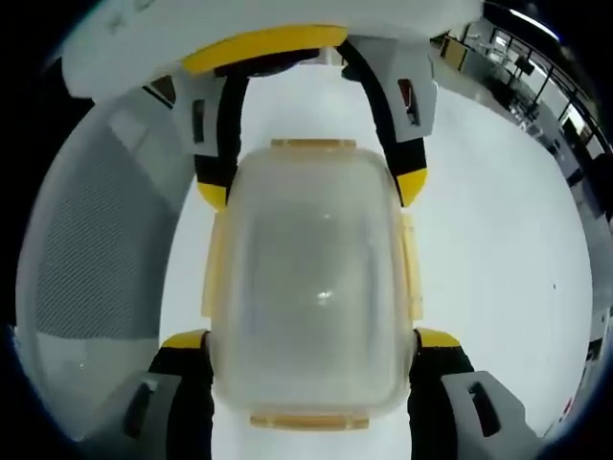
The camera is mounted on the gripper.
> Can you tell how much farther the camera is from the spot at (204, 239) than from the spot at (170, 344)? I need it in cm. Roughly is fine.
12 cm.
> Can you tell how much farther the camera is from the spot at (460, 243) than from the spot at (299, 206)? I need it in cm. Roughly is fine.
5 cm.
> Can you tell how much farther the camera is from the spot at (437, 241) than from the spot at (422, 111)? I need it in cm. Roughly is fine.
11 cm.
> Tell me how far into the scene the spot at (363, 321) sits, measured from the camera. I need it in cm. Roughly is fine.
10 cm.
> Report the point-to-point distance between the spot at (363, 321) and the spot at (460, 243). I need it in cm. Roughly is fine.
16 cm.
